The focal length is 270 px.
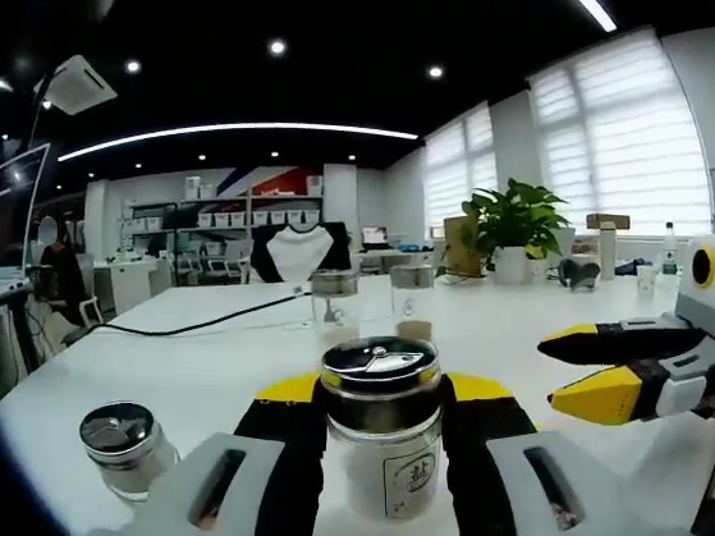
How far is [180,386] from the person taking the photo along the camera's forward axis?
24.3 centimetres

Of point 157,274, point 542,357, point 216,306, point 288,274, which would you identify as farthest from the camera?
point 157,274

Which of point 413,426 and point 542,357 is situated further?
point 542,357

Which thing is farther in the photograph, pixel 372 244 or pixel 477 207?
pixel 372 244

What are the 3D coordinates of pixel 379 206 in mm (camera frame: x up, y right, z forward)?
(1279, 443, 5500)

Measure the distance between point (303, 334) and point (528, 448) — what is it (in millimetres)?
434

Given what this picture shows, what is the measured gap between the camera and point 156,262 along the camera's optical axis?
9.779ft

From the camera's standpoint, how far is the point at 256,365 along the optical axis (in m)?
0.324

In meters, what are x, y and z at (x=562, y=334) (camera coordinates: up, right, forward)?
(-0.053, 0.152, 0.155)

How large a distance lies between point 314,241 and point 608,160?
2.368 meters

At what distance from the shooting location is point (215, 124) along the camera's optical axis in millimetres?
2922

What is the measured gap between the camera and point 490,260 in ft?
2.855

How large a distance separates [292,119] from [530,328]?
4.428 m

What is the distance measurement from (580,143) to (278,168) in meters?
5.133

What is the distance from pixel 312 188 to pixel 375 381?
5.250m

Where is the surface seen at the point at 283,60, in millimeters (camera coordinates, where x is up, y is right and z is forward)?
(2277, -905, 2266)

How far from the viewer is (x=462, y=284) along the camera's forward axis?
88.2cm

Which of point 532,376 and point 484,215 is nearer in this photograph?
point 532,376

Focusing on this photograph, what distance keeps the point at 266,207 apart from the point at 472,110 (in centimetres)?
394.2

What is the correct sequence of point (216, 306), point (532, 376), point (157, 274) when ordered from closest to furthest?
point (532, 376) < point (216, 306) < point (157, 274)

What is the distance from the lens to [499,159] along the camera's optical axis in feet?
8.480

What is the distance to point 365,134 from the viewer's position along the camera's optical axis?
4637 mm

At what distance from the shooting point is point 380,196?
551.2 cm
